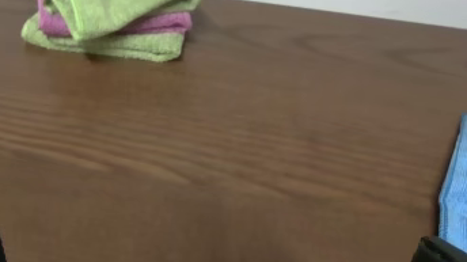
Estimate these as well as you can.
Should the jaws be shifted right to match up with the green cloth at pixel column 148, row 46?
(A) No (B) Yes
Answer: A
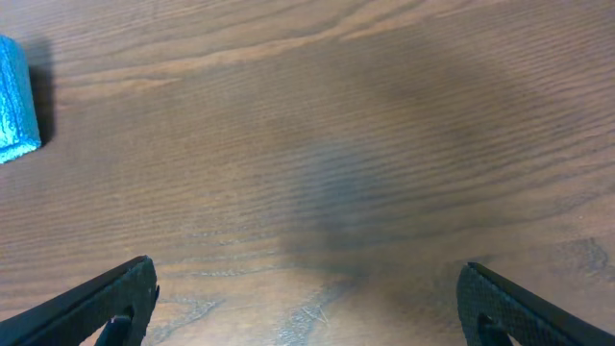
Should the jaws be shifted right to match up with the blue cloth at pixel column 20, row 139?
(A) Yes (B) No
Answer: B
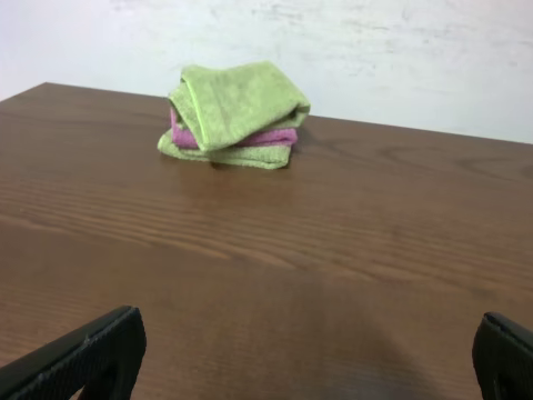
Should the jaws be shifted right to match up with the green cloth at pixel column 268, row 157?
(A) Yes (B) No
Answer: B
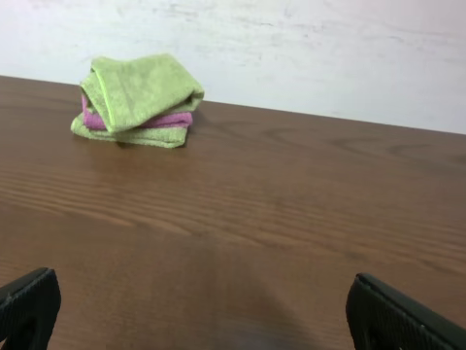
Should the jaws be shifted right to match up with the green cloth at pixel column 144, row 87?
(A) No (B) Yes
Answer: A
